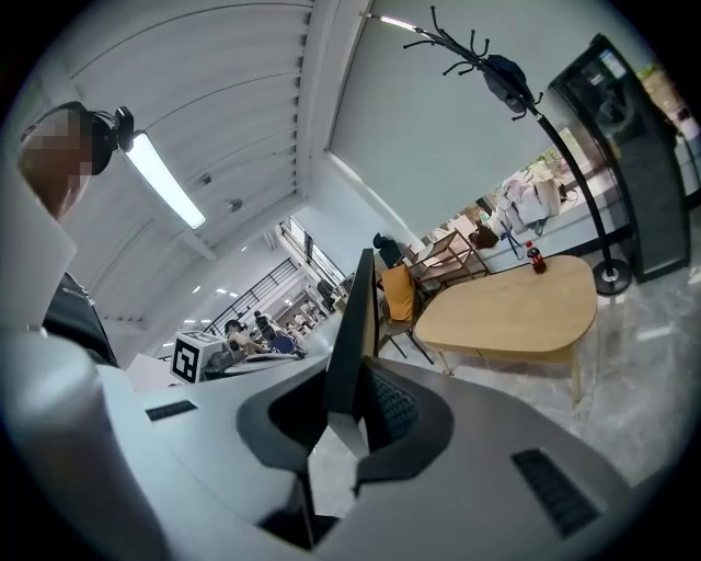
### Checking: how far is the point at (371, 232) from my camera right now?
approximately 2.369 m

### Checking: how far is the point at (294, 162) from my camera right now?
approximately 2.255 m

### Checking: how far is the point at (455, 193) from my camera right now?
approximately 1.337 m

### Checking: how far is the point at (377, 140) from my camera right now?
approximately 1.494 m

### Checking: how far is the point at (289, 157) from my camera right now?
approximately 2.091 m

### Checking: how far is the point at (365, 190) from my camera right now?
approximately 2.061 m

